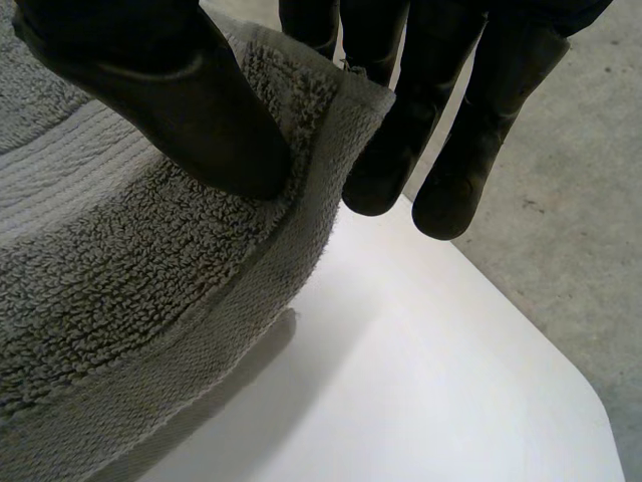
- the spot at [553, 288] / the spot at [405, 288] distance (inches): 8.8
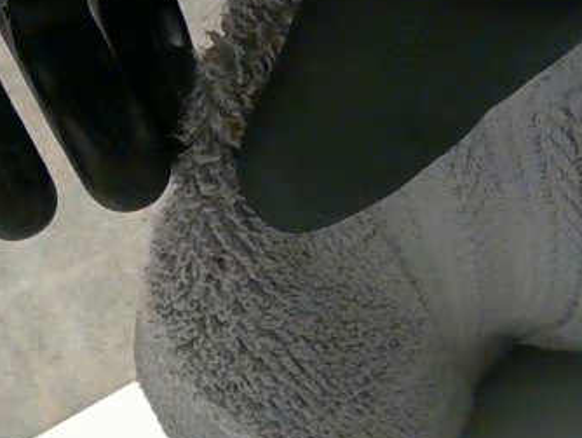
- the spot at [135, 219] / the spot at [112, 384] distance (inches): 6.3
